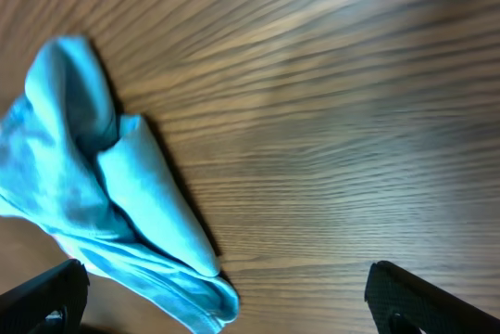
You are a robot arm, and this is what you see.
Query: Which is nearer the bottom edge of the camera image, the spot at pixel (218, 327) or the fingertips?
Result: The spot at pixel (218, 327).
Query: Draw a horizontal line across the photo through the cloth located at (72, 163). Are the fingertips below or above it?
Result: Below.
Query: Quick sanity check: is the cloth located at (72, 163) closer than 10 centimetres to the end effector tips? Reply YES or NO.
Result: NO.
